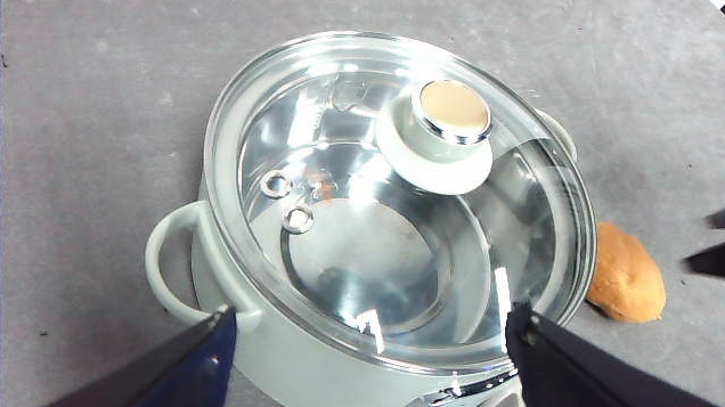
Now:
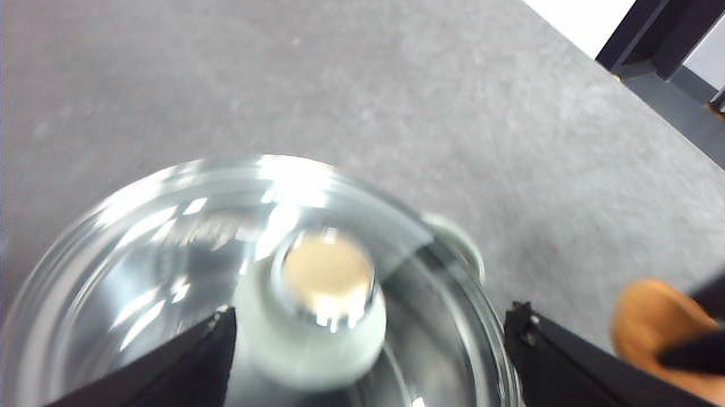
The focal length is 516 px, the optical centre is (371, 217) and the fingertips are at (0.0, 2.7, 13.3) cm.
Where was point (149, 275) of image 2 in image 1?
[311, 114]
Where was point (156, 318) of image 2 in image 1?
[309, 156]
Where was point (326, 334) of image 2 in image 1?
[444, 156]
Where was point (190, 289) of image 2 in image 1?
[329, 146]
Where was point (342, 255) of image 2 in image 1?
[466, 99]
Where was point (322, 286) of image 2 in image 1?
[448, 118]
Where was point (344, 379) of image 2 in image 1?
[452, 188]
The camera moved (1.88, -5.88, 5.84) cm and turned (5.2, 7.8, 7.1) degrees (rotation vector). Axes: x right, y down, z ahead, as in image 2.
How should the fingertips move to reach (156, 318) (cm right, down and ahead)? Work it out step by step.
Same point in image 1: (309, 156)
Lens distortion: small
Without the rotation = (309, 156) rotated by (-5.2, -7.8, -7.1) degrees = (232, 215)
Parallax in y = 215 - 318 = -103 px
Pixels from centre = 215 - 217 = -2 px
Depth = (focal length × move down - pixels from centre × move ahead) / parallax = (516 × (-5.88) - (-2) × 5.84) / (-103) = (-3034.08 - (-11.68)) / (-103) = -3022.4 / (-103) = 29.3 cm
Right of the camera = (x - centre x) × depth / focal length = (156 - 371) × 29.3 / 516 = -12.2 cm
Down from the camera = (y - centre y) × depth / focal length = (318 - 217) × 29.3 / 516 = 5.7 cm
From the fingertips = (right, down, depth) - fingertips = (-12.2, 5.7, 29.3) - (0.0, 2.7, 13.3) = (-12.2, 3.0, 16.0) cm
Between the fingers? no
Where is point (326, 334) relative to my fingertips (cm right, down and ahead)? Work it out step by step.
Same point in image 1: (444, 156)
Lens distortion: small
Without the rotation = (444, 156) rotated by (-5.2, -7.8, -7.1) degrees = (368, 199)
Parallax in y = 199 - 334 = -135 px
Pixels from centre = 199 - 217 = -18 px
Depth = (focal length × move down - pixels from centre × move ahead) / parallax = (516 × (-5.88) - (-18) × 5.84) / (-135) = (-3034.08 - (-105.12)) / (-135) = -2928.96 / (-135) = 21.7 cm
Right of the camera = (x - centre x) × depth / focal length = (326 - 371) × 21.7 / 516 = -1.9 cm
Down from the camera = (y - centre y) × depth / focal length = (334 - 217) × 21.7 / 516 = 4.9 cm
From the fingertips = (right, down, depth) - fingertips = (-1.9, 4.9, 21.7) - (0.0, 2.7, 13.3) = (-1.9, 2.2, 8.4) cm
Between the fingers? no
